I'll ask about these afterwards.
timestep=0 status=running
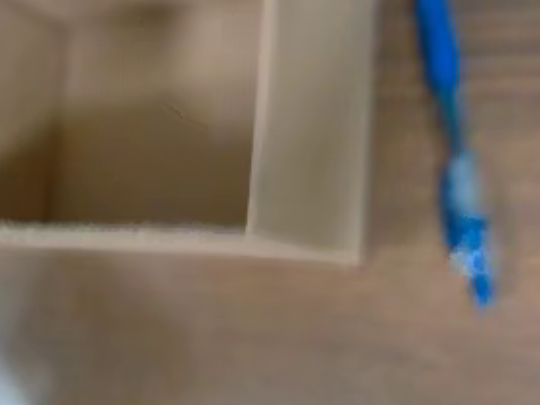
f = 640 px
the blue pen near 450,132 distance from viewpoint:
26.8 cm
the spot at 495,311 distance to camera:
25.4 cm
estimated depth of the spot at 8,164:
33.2 cm
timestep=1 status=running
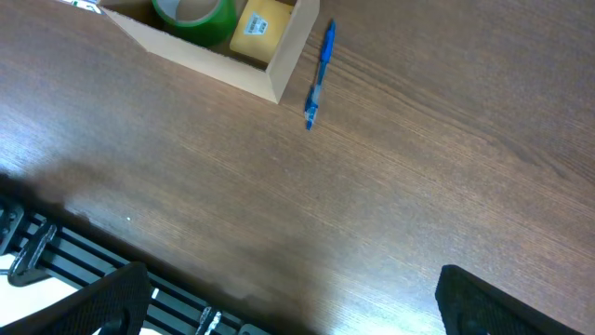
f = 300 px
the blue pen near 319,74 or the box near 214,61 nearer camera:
the box
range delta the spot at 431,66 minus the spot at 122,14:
5.4 cm
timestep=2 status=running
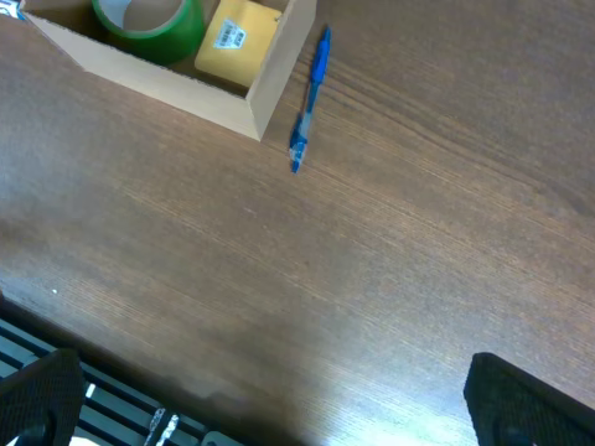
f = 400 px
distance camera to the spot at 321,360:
37.2 cm
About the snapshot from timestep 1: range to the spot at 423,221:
37.0 cm
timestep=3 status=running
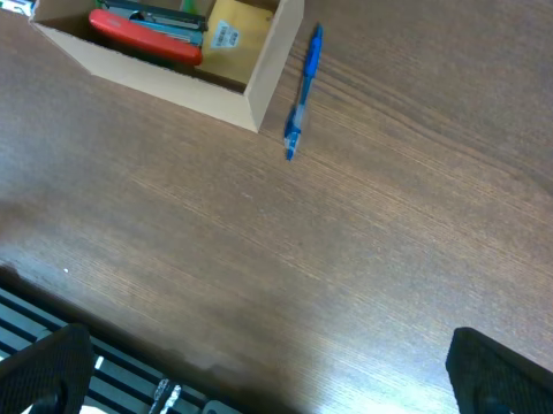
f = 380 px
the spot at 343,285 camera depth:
37.3 cm
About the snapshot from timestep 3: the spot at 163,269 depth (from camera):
38.0 cm
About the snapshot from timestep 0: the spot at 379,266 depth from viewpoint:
27.6 cm
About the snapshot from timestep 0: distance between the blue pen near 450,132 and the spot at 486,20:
4.8 cm
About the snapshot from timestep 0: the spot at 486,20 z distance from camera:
27.1 cm
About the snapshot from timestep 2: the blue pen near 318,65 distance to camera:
38.5 cm
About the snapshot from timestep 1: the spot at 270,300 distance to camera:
37.1 cm
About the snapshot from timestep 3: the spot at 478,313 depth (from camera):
36.7 cm
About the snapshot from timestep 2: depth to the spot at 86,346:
37.1 cm
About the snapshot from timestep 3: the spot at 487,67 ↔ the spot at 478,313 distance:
25.0 cm
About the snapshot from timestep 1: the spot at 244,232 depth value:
37.8 cm
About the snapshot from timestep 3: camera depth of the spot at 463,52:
38.6 cm
